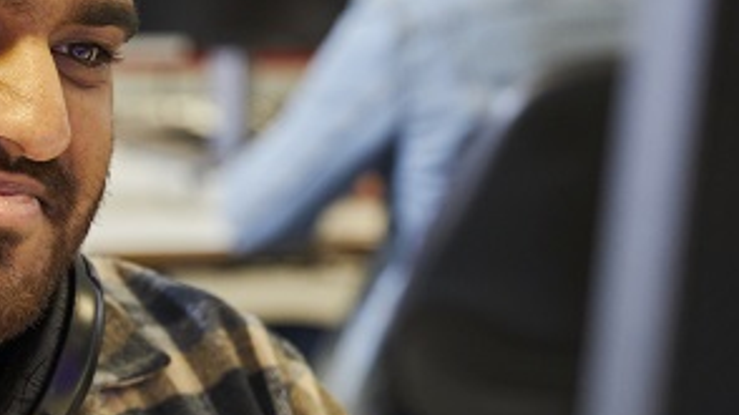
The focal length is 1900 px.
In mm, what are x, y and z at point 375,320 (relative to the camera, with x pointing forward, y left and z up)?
(2096, -6, -124)

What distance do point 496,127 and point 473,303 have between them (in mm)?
212

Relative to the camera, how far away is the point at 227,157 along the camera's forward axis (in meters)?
2.75

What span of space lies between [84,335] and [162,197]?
1516mm

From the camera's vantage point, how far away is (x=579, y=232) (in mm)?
1934

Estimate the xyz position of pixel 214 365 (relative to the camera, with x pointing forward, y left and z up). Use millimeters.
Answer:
(1145, 93, -96)

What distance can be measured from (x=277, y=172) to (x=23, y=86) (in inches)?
51.9

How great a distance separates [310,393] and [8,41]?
1.10 feet

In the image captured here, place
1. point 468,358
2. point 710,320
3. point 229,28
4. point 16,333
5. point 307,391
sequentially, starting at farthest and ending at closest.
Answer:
point 229,28 > point 468,358 > point 307,391 > point 16,333 > point 710,320

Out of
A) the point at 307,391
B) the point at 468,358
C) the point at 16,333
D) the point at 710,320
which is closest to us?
the point at 710,320

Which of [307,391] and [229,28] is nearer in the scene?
[307,391]

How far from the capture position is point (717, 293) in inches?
16.4

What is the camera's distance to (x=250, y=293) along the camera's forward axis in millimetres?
2412

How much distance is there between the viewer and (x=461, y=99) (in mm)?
2247

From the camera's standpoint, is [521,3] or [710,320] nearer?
[710,320]

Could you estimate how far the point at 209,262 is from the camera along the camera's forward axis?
7.69 feet

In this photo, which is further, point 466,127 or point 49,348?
point 466,127

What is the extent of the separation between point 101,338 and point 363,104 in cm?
125

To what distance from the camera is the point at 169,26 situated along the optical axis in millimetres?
2606

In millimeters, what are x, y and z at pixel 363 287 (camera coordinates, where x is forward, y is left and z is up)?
(2273, 8, -96)

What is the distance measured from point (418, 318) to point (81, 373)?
39.7 inches

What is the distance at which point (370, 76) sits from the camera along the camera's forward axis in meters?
2.25

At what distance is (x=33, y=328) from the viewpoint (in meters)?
1.01
